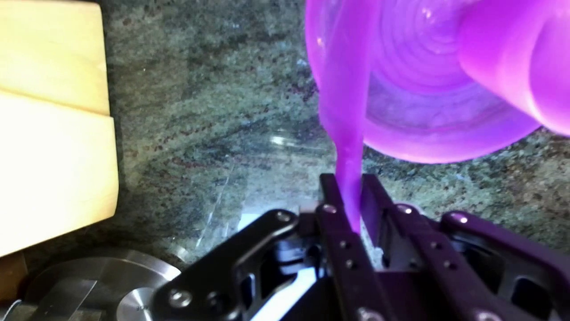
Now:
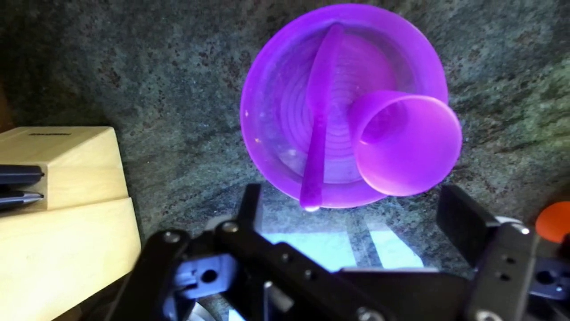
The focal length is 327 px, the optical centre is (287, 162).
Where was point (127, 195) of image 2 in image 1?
[108, 113]
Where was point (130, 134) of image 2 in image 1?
[123, 22]
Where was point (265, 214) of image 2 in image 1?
[293, 167]
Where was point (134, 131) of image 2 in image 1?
[130, 19]
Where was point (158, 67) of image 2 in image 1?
out of view
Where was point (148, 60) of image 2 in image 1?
out of view
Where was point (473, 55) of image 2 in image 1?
out of view
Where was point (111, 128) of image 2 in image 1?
[96, 5]
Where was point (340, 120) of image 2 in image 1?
[447, 28]
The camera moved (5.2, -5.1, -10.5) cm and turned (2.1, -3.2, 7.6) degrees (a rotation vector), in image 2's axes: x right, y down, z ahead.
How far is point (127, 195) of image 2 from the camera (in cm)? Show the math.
Match in image 1: (108, 113)
Lens distortion: small
With the camera's turn undone = (108, 113) rotated by (-2.1, 3.2, -7.6) degrees = (128, 148)
Shift in y = 148 − 195 = -47 px
Pixels from centre = 148 − 162 = -14 px
Depth = (focal length × move down − pixels from centre × move ahead) ÷ shift = (327 × (-5.1) − (-14) × (-10.5)) ÷ (-47) = (-1667.7 − 147) ÷ (-47) = -1814.7 ÷ (-47) = 38.6 cm
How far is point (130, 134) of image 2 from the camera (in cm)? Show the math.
Match in image 1: (123, 22)
Lens distortion: small
With the camera's turn undone = (123, 22) rotated by (-2.1, 3.2, -7.6) degrees = (132, 60)
Shift in y = 60 − 134 = -74 px
Pixels from centre = 60 − 162 = -102 px
Depth = (focal length × move down − pixels from centre × move ahead) ÷ shift = (327 × (-5.1) − (-102) × (-10.5)) ÷ (-74) = (-1667.7 − 1071) ÷ (-74) = -2738.7 ÷ (-74) = 37.0 cm
